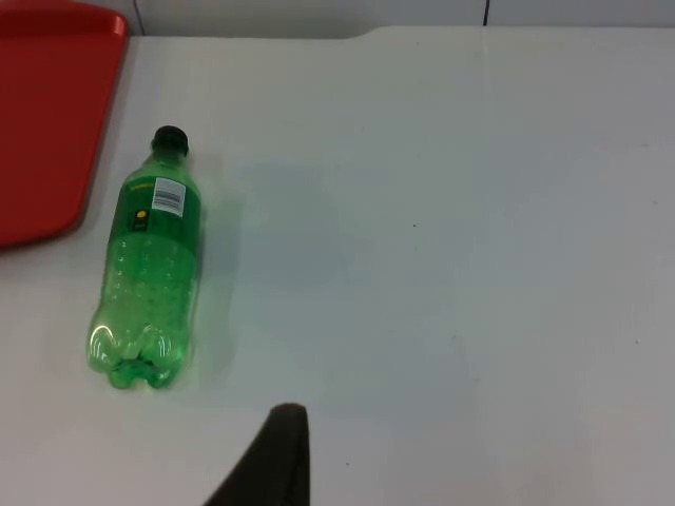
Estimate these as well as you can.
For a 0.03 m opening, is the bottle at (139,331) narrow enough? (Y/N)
N
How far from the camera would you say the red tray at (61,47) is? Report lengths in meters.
0.723 m
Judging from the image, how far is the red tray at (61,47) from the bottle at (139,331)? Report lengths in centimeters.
45.5 cm
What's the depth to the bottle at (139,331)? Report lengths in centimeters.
42.0 cm
